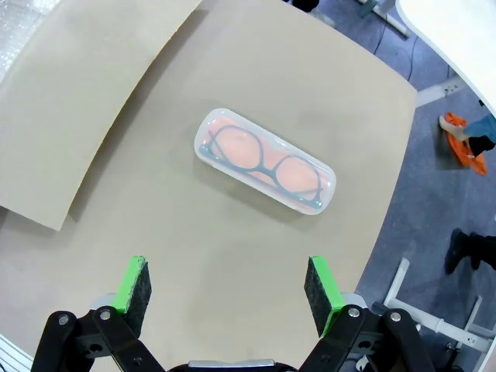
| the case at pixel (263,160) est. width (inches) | 2.4 |
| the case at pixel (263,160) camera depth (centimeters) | 30.3 |
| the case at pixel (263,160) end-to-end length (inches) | 6.3 |
